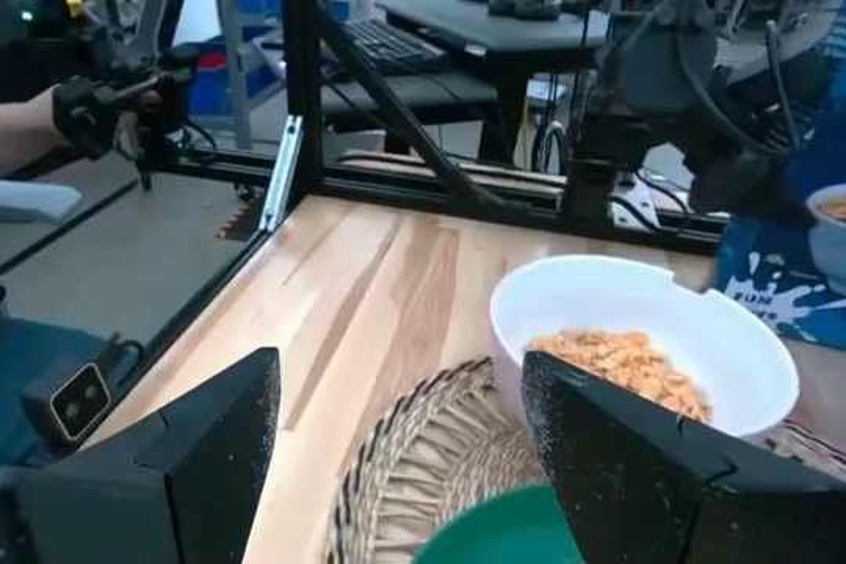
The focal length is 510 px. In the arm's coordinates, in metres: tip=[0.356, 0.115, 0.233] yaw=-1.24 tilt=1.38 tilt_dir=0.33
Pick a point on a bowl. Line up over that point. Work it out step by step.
Bowl: pixel (649, 353)
Spot straight below the gripper: below the image
Gap right in the image ≈ 0.210 m
Gap up in the image ≈ 0.218 m
Image right, in the arm's axes = (cos(yaw), sin(yaw)) = (cos(-1.24), sin(-1.24)) = (0.325, -0.946)
Image up, in the arm's axes = (-sin(yaw), cos(yaw)) = (0.946, 0.325)
Move = gap right * image right + gap up * image up = 0.210 * (0.325, -0.946) + 0.218 * (0.946, 0.325) = (0.274, -0.128) m
Target = tip + move = (0.356, 0.115) + (0.274, -0.128) = (0.630, -0.013) m
Distance to move = sqrt(0.274^2 + (-0.128)^2) = 0.302 m
Lined up to begin with (within 0.02 m)? 0.302 >= 0.02, so no
